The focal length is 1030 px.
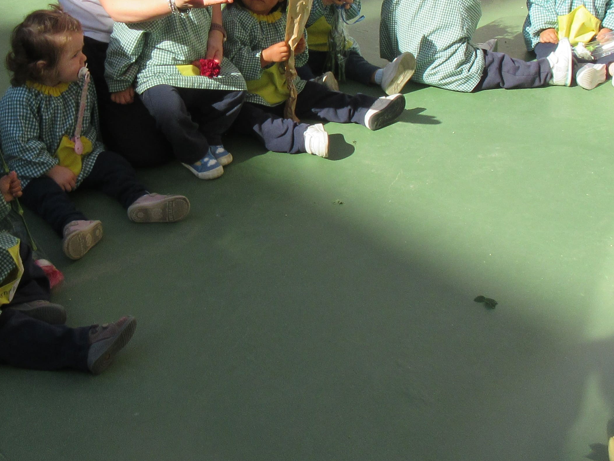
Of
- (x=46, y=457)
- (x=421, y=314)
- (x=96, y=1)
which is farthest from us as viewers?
(x=96, y=1)

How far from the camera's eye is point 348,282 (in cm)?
310

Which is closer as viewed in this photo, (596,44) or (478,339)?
(478,339)

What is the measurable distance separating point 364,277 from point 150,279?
2.09ft

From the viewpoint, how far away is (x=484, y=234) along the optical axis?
3368 millimetres

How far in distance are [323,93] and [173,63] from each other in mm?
748

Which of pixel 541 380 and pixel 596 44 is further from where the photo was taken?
pixel 596 44

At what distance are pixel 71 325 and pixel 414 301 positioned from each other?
3.21 ft

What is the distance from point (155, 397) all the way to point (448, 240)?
114 centimetres

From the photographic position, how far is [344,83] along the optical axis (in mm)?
4463

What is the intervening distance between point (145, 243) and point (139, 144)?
1.66ft

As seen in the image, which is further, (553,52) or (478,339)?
(553,52)

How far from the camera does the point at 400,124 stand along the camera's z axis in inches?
161

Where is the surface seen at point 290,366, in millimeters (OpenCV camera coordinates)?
(-47, 350, 2761)

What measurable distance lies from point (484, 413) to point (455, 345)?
0.27m

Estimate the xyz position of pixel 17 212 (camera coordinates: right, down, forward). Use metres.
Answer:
(-0.91, -0.06, 3.19)

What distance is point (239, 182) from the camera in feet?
12.0

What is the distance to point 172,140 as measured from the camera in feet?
11.8

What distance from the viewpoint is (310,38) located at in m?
4.34

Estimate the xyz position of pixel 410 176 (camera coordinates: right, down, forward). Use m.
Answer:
(0.36, -0.19, 3.70)

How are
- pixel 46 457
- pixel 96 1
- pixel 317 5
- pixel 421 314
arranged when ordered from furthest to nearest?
pixel 317 5, pixel 96 1, pixel 421 314, pixel 46 457

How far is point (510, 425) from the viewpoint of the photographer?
259 centimetres

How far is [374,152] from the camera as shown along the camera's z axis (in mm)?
3868
